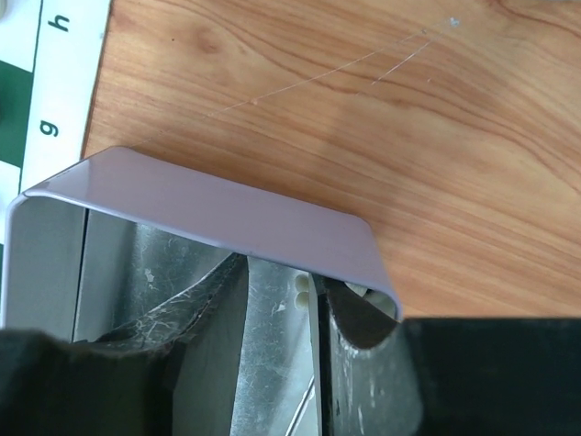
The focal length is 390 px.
Question: Compute the depth of the spot at (x=517, y=208) in camera coordinates. Report lengths in cm. Answer in a sentence.
Answer: It's 15.5 cm away.

Question: Quick check: how far is the spot at (x=203, y=161) from the spot at (x=517, y=208)? Report lengths in cm. Tell me briefly.
Answer: Straight line: 12.4 cm.

Question: At what distance from the camera does the spot at (x=424, y=277) appear? Report lengths in cm. Tell me briefly.
Answer: 16.8 cm.

Question: What depth does the camera see the spot at (x=76, y=309) at? Report lengths in cm. Answer in a sentence.
Answer: I'd estimate 16.0 cm.

Question: Determine the distance from the spot at (x=90, y=114) to the spot at (x=424, y=277). Report lengths in cm. Tell me briefly.
Answer: 14.7 cm or so.

Question: Which has the lower depth value, the spot at (x=90, y=114) or the spot at (x=440, y=271)? Tell me briefly.
Answer: Going with the spot at (x=90, y=114).

